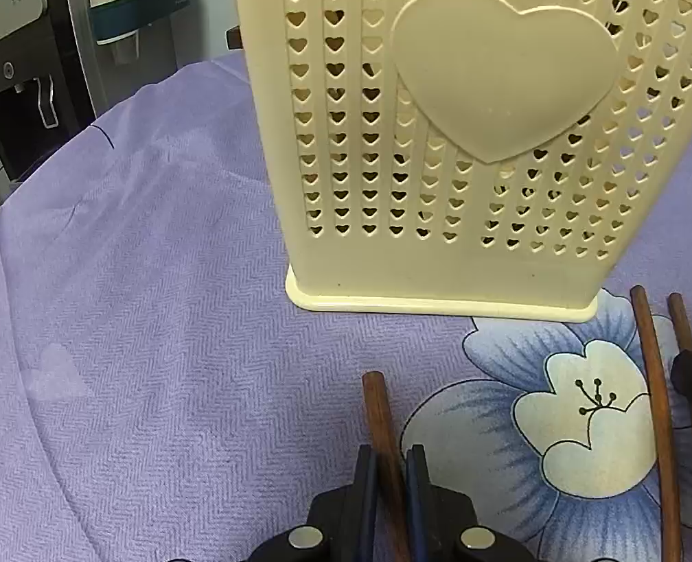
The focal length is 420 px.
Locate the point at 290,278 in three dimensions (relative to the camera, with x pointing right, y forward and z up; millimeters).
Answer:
(-23, 172, 1)

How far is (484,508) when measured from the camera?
0.11 meters

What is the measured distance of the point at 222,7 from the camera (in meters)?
0.63

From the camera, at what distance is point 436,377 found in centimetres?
14.2

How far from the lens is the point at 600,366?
13.9 cm

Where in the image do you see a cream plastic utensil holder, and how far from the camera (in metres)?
(464, 114), 0.100 metres

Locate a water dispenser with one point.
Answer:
[25,86]

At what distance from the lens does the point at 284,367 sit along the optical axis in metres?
0.15

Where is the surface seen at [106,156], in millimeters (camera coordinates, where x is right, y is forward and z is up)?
(-181, 273, 101)

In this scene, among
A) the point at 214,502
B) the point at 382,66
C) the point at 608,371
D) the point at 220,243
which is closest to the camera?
the point at 382,66

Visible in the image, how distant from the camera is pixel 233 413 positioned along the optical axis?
0.14 metres

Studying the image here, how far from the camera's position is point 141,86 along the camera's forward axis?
0.65 meters

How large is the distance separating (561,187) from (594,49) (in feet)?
0.15

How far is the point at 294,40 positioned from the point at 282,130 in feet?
0.09

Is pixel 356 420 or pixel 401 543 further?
pixel 356 420

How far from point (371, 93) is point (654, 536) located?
163mm

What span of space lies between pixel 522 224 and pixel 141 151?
257 millimetres

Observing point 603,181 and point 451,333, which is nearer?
point 603,181

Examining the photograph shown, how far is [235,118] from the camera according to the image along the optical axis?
286mm
